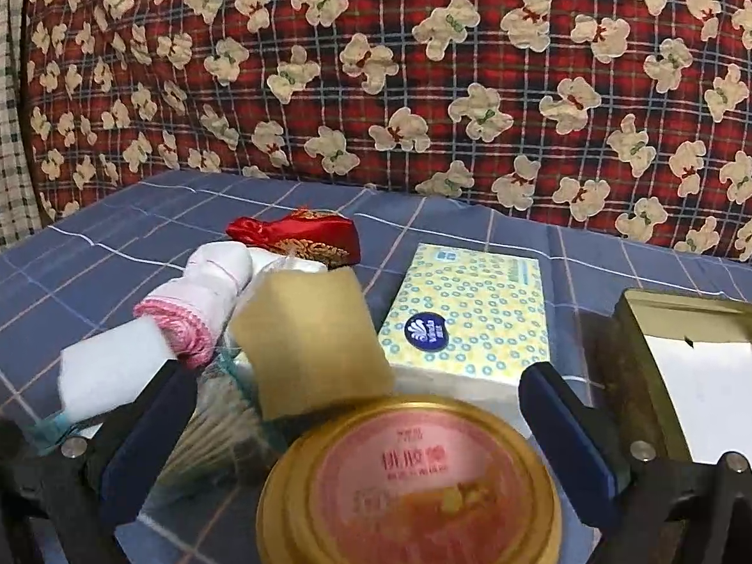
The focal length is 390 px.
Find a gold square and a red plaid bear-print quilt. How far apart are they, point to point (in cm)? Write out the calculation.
Gold square: pixel (313, 348), depth: about 14.8 cm
Red plaid bear-print quilt: pixel (415, 3), depth: about 37.8 cm
Offset across the image: about 32.8 cm
Depth offset = 37.8 - 14.8 = 23.0 cm
Straight-line distance = sqrt(offset across the image^2 + depth offset^2) = sqrt(32.8^2 + 23.0^2) = 40.1 cm
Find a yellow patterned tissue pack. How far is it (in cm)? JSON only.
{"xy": [470, 316], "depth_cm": 20.5}
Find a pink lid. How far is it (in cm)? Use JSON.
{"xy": [408, 508], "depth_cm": 11.2}
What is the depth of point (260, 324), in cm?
16.5
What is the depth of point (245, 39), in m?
0.461
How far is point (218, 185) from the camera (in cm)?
54.6
